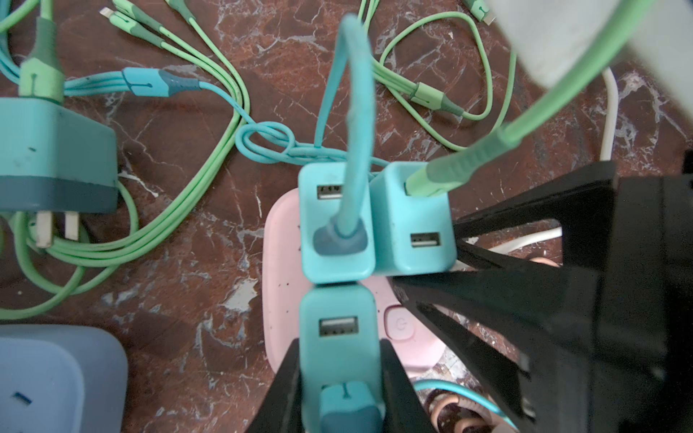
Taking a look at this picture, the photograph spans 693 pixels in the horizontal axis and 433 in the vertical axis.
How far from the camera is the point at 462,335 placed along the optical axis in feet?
0.34

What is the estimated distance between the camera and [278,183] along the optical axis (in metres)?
0.16

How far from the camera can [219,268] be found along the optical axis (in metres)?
0.15

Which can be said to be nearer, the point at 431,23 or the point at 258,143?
the point at 258,143

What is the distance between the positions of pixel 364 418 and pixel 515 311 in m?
0.05

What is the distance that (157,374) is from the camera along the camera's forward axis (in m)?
0.13

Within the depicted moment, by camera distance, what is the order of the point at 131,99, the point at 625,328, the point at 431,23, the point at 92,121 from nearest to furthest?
the point at 625,328, the point at 92,121, the point at 131,99, the point at 431,23

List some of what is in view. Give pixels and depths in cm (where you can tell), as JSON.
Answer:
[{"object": "blue-grey socket cube", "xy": [56, 378]}, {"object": "pink socket", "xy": [279, 244], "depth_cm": 12.5}, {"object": "teal adapter", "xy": [49, 150]}]

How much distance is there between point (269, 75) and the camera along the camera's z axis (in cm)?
17.7

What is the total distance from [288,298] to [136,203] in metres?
0.11

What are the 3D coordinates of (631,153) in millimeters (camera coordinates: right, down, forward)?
(253, -51, 214)

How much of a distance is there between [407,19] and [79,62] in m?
0.24

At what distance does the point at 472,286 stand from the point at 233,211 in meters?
0.14

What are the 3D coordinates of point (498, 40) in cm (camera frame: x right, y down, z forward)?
(13.7, -14.6, 21.6)

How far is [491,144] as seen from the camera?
58mm

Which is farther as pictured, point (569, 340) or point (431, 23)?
point (431, 23)

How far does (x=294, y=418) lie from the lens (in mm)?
68

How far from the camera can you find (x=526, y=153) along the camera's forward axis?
0.647 ft
